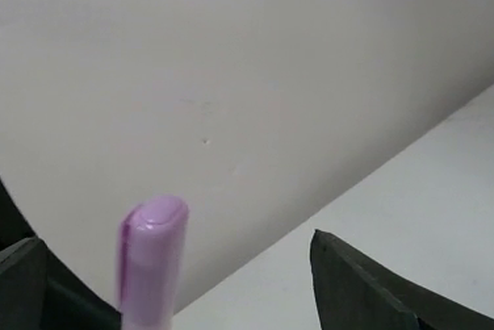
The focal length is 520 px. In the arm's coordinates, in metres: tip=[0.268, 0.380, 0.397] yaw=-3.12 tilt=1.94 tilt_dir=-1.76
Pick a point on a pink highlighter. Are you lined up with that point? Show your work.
Pink highlighter: at (151, 234)
Where the gripper would land if lowered straight down: below the picture
Gap right in the picture ≈ -0.009 m
Gap up in the picture ≈ 0.010 m
Picture right, in the arm's axes = (cos(yaw), sin(yaw)) = (cos(-3.12), sin(-3.12)) = (-1.000, -0.022)
Picture up, in the arm's axes = (-sin(yaw), cos(yaw)) = (0.022, -1.000)
Move = gap right × picture right + gap up × picture up = -0.009 × (-1.000, -0.022) + 0.010 × (0.022, -1.000) = (0.009, -0.010) m
Target = tip + move = (0.268, 0.380) + (0.009, -0.010) = (0.277, 0.370) m
Length of the move = √(0.009² + (-0.010)²) = 0.013 m
Lined up (within 0.02 m)? 0.013 < 0.02, so yes
